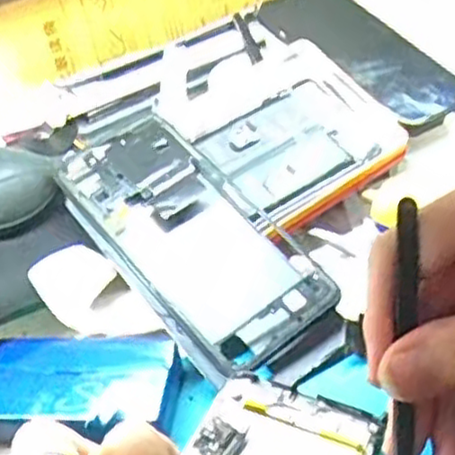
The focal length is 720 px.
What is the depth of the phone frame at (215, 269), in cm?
37.3
